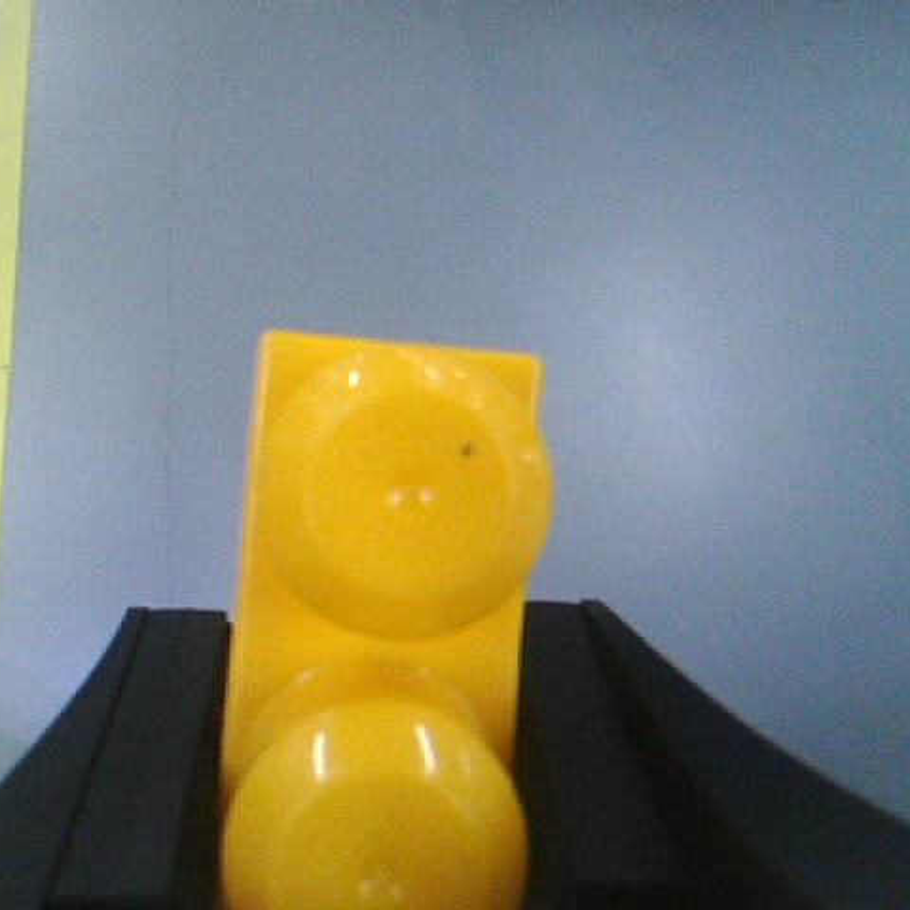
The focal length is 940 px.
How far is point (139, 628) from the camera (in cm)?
10.8
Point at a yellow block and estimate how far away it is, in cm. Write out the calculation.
Location: (399, 497)
Edges: (236, 619), (518, 639)
Apparent size = √((518 − 236)² + (639 − 619)²) = 283 px
Actual size ≈ 3.0 cm
Depth = focal length × actual size ÷ apparent size = 940 × 3.0 ÷ 283 = 10.0 cm
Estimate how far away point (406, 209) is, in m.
1.323
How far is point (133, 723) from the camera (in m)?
0.093
